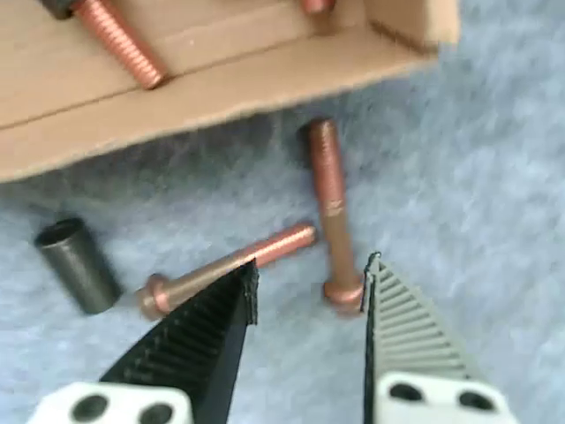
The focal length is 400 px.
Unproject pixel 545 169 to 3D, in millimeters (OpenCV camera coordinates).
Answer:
(84, -14, 127)

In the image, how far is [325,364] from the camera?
185 mm

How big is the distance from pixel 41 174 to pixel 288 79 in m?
0.106

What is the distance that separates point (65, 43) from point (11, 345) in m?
0.154

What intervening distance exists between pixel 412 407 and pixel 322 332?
10.5cm

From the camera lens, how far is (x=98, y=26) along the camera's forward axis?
103mm

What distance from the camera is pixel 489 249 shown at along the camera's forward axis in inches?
5.70

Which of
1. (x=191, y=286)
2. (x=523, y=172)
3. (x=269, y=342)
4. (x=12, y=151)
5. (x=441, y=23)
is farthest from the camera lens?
(x=269, y=342)

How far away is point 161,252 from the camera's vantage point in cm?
15.7

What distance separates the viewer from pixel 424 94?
4.66 inches

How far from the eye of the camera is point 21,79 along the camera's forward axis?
0.402 feet

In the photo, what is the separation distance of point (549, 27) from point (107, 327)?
0.647ft

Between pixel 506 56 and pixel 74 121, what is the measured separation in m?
0.120

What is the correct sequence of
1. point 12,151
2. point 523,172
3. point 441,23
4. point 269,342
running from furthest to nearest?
point 269,342
point 523,172
point 12,151
point 441,23

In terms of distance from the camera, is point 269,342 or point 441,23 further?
point 269,342

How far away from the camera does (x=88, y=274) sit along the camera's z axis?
14.7 centimetres

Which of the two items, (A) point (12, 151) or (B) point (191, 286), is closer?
(A) point (12, 151)

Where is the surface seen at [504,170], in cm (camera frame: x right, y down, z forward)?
(7.1, -1.3, 12.9)

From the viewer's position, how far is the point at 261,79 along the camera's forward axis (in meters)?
0.088

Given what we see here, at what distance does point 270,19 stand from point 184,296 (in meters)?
0.103

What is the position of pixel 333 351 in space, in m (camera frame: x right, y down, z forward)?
(0.023, 0.062, 0.180)

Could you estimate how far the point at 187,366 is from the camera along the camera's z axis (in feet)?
0.284

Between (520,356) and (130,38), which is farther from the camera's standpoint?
(520,356)
